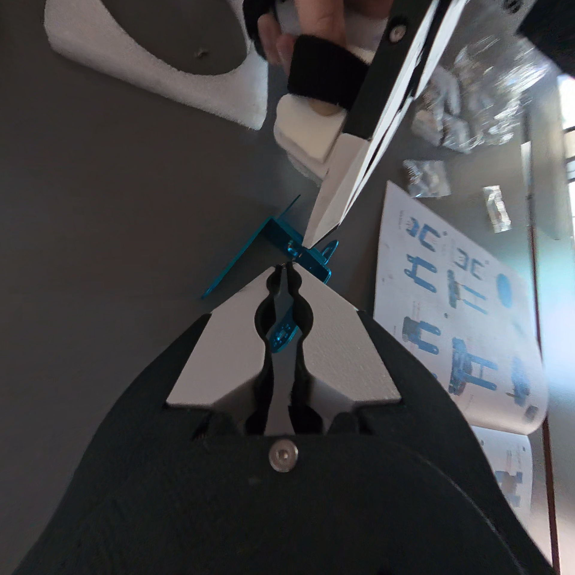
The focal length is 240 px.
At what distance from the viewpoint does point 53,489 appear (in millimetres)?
108

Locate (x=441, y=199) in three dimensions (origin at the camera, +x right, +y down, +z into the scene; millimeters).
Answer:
(177, -100, 277)

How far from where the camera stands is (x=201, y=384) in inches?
2.70

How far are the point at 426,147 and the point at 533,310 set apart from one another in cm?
27.7

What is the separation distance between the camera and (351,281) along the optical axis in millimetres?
203

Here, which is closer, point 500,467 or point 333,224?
point 333,224

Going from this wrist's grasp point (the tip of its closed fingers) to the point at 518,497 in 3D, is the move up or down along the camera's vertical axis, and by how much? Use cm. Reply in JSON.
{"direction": "down", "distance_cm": 24.6}

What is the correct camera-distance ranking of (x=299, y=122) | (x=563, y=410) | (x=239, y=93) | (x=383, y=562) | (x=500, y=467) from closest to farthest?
(x=383, y=562) → (x=299, y=122) → (x=239, y=93) → (x=500, y=467) → (x=563, y=410)

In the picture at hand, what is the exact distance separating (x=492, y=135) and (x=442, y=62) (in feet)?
0.402

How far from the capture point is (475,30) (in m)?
0.359

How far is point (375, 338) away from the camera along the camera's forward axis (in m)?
0.083

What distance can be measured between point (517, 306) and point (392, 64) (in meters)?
0.357

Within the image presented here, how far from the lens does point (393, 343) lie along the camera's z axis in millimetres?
82

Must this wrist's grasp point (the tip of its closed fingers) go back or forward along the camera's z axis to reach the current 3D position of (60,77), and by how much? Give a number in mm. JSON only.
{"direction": "back", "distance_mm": 24}

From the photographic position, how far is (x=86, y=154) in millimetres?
130

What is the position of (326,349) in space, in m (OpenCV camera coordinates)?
(0.013, 0.021, 0.080)

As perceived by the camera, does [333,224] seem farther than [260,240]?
No

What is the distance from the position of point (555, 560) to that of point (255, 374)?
50.4 centimetres

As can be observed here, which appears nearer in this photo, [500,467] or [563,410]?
[500,467]

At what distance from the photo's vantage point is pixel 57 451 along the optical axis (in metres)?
0.111

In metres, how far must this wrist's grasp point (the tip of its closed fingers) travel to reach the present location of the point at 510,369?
0.294

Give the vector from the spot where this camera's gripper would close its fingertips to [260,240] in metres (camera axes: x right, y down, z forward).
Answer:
(-0.018, -0.020, 0.017)

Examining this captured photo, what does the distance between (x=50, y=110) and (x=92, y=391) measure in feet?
0.479

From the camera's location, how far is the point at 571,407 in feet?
1.194

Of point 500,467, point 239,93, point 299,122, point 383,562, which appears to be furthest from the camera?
point 500,467

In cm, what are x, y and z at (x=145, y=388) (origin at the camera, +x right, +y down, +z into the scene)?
(-4.0, 2.8, 6.8)

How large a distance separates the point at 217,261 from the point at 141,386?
0.321ft
